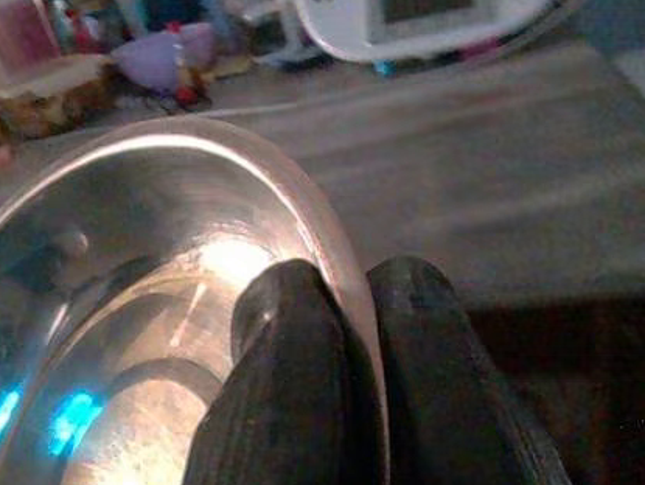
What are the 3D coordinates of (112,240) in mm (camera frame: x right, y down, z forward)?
(-54, -1, 160)

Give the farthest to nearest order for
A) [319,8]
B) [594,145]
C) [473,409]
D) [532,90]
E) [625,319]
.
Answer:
[319,8] > [532,90] > [594,145] > [625,319] > [473,409]

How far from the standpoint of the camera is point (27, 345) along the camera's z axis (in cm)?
16.8

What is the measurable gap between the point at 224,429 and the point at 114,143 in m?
0.094

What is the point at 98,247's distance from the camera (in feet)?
0.533

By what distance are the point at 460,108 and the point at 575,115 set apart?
8.9 cm

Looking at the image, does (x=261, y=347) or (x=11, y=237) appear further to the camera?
(x=11, y=237)

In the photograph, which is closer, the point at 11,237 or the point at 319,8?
the point at 11,237

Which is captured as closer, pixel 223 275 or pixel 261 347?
pixel 261 347

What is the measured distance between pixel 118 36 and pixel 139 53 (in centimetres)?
16.7

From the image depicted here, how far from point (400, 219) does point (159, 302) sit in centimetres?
21.3

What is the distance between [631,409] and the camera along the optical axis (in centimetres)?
32.6

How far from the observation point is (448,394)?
64mm

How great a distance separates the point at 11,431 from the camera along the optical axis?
0.163 m

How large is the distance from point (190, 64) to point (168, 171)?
0.627m

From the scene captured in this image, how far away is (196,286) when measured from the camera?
15.0 cm

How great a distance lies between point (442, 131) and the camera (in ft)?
1.484

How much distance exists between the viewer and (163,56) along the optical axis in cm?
73.9

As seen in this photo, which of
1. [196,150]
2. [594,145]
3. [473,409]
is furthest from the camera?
[594,145]

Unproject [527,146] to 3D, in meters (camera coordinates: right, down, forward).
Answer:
(0.127, -0.060, 0.397)

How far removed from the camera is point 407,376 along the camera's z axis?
0.067 m

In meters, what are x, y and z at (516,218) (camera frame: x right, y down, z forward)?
(0.099, -0.013, 0.325)

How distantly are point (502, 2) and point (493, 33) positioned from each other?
0.029 meters
